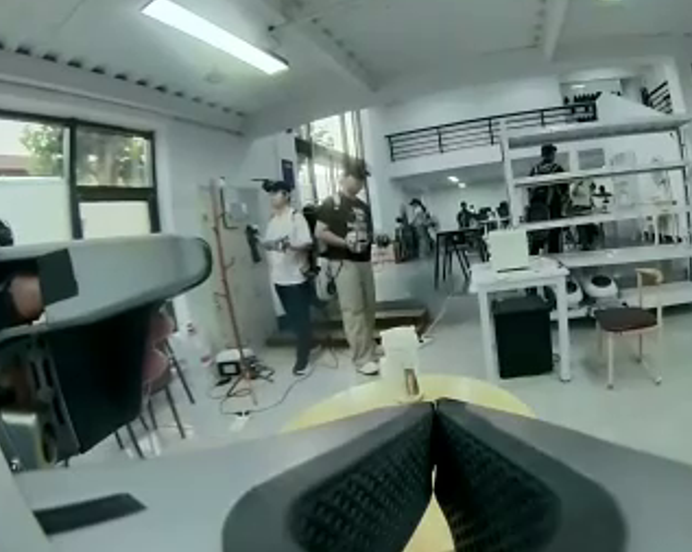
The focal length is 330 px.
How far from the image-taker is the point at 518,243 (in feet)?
6.33

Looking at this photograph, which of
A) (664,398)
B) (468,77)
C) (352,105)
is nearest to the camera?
(664,398)

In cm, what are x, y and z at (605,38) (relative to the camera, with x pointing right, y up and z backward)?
(251.2, 244.5, -211.8)

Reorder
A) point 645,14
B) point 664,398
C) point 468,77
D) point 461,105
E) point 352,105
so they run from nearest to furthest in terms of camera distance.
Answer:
point 664,398, point 645,14, point 468,77, point 352,105, point 461,105

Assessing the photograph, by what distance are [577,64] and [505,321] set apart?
2.82 meters

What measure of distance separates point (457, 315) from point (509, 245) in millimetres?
1906

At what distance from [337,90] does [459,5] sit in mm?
1804

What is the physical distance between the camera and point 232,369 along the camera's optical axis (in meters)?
3.18

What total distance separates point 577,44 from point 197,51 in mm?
3669

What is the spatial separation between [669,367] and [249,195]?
13.794ft

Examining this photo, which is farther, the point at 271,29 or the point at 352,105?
the point at 352,105

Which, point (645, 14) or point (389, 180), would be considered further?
point (389, 180)

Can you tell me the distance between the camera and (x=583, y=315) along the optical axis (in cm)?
239.9

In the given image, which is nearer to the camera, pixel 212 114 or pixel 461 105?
pixel 212 114

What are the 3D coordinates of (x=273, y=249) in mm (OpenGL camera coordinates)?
(-615, 216, -2864)

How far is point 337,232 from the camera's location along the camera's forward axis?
107.72 inches

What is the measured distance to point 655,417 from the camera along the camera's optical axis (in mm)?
1162

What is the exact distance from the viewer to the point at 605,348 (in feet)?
6.51

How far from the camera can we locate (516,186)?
8.389 ft

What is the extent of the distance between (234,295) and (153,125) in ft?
6.48

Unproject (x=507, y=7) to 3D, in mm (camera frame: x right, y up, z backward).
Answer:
(1197, 2209, -1933)

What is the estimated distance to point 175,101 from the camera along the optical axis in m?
3.21

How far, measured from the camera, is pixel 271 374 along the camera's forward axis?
10.167 feet
